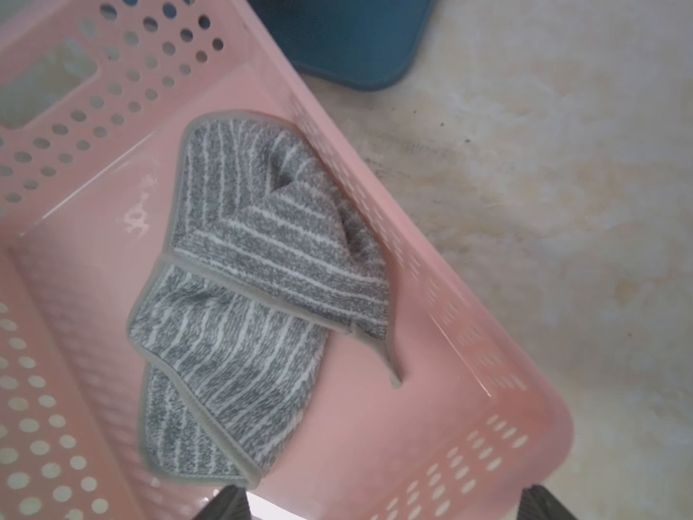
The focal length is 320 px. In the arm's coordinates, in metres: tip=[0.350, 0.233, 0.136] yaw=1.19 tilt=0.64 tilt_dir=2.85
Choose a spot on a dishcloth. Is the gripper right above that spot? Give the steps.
Dishcloth: pixel (246, 310)
Going straight down, the gripper lands at: (407, 415)
Offset right in the picture ~ -0.103 m
Offset up in the picture ~ 0.062 m
Picture right, in the arm's axes = (cos(yaw), sin(yaw)) = (cos(1.19), sin(1.19)) = (0.372, 0.928)
Picture up, in the arm's axes = (-sin(yaw), cos(yaw)) = (-0.928, 0.372)
Move = offset right * picture right + offset up * picture up = -0.103 * (0.372, 0.928) + 0.062 * (-0.928, 0.372) = (-0.096, -0.073) m
Target = tip + move = (0.350, 0.233) + (-0.096, -0.073) = (0.254, 0.160) m
Distance to move = sqrt((-0.096)**2 + (-0.073)**2) = 0.121 m
Lined up (within 0.02 m)? 0.121 >= 0.02, so no
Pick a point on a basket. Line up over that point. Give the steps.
Basket: pixel (438, 280)
Going straight down, the gripper lands at: (407, 415)
Offset right in the picture ~ 0.015 m
Offset up in the picture ~ 0.066 m
Picture right, in the arm's axes = (cos(yaw), sin(yaw)) = (cos(1.19), sin(1.19)) = (0.372, 0.928)
Picture up, in the arm's axes = (-sin(yaw), cos(yaw)) = (-0.928, 0.372)
Move = offset right * picture right + offset up * picture up = 0.015 * (0.372, 0.928) + 0.066 * (-0.928, 0.372) = (-0.056, 0.038) m
Target = tip + move = (0.350, 0.233) + (-0.056, 0.038) = (0.294, 0.271) m
Distance to move = sqrt((-0.056)**2 + 0.038**2) = 0.068 m
Lined up before moving (within 0.02 m)? 0.068 >= 0.02, so no
